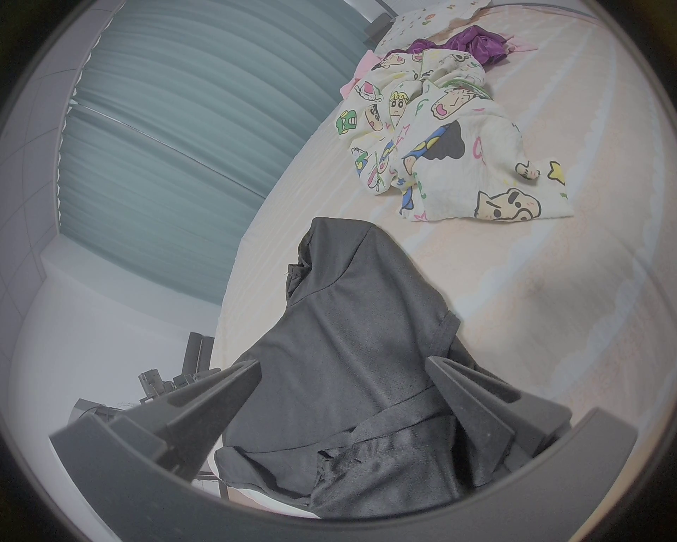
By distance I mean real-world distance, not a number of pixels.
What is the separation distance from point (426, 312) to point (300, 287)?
19.7cm

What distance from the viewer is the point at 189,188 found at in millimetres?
1269

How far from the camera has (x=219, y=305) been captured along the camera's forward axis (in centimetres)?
226.2

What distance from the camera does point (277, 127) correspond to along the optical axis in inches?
45.88

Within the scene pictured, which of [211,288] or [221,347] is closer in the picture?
[221,347]

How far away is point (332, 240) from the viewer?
0.264 m

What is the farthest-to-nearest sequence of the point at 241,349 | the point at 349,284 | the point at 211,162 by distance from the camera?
the point at 211,162 > the point at 241,349 > the point at 349,284

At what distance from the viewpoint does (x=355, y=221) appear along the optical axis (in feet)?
0.770

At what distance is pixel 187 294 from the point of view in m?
1.941

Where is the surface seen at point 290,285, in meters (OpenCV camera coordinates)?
(-0.075, 0.023, 0.286)

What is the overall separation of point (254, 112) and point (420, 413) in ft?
5.721

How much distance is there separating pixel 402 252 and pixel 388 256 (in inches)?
0.52

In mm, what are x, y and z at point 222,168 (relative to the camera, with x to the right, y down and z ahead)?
(-968, -863, 1246)

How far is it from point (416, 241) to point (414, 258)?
18 millimetres

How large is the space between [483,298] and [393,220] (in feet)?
0.409

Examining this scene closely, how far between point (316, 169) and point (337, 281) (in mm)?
438

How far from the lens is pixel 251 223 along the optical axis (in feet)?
4.063

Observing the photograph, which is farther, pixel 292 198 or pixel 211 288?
pixel 211 288

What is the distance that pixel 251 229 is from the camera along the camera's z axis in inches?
43.60

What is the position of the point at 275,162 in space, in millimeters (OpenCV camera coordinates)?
(-517, -908, 1340)

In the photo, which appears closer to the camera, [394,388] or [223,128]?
[394,388]

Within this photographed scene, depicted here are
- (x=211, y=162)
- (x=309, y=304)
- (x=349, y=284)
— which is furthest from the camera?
(x=211, y=162)

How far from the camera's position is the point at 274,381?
0.793ft
